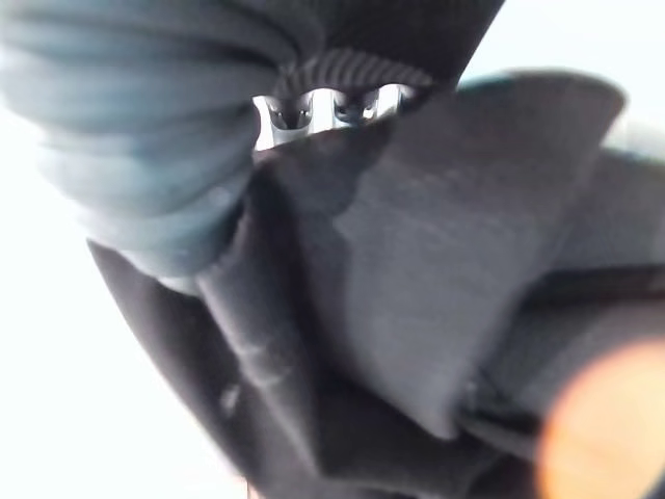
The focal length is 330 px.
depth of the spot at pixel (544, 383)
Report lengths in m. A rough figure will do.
0.09
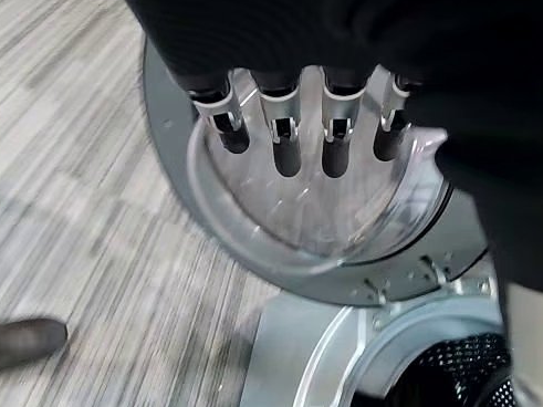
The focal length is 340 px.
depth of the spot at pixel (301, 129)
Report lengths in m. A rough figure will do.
0.34
